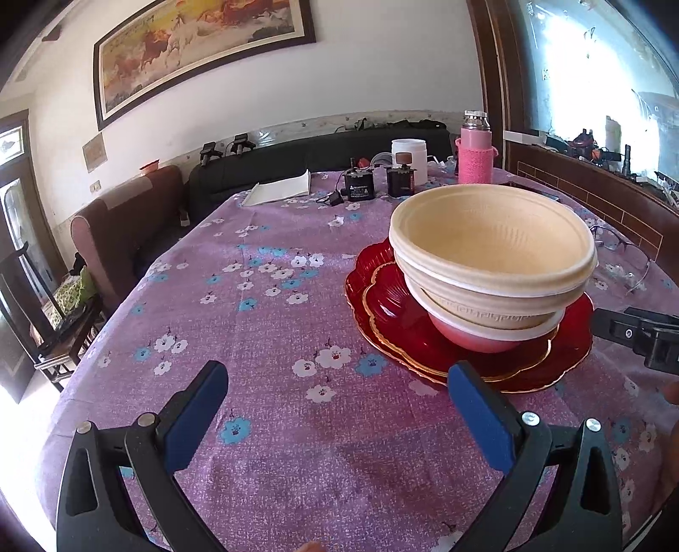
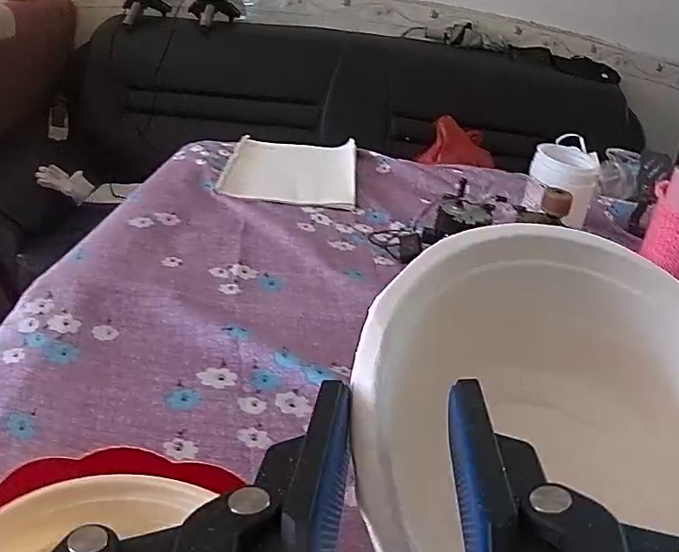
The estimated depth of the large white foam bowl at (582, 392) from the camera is 168 mm.
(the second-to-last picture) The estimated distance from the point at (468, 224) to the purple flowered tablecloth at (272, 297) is 205 mm.
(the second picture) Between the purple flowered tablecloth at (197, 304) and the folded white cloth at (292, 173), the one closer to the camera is the purple flowered tablecloth.
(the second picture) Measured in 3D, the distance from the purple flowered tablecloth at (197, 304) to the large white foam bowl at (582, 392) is 333 mm.
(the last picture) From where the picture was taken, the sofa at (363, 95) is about 1518 mm away.
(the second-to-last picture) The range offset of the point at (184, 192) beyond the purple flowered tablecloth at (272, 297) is 1231 mm.
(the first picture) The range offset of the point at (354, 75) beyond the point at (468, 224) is 1138 mm.
